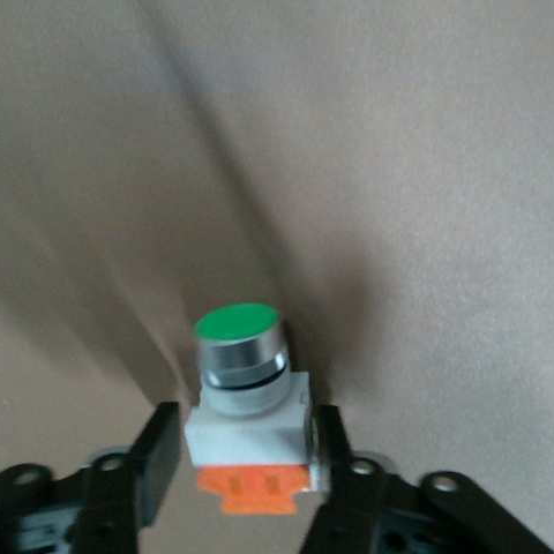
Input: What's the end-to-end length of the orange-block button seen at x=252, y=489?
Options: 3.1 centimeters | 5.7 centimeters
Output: 3.1 centimeters
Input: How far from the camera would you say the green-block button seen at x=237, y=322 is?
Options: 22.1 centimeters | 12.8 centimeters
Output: 12.8 centimeters
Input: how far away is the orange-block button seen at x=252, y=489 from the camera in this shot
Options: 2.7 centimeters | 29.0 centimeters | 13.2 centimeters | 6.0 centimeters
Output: 13.2 centimeters
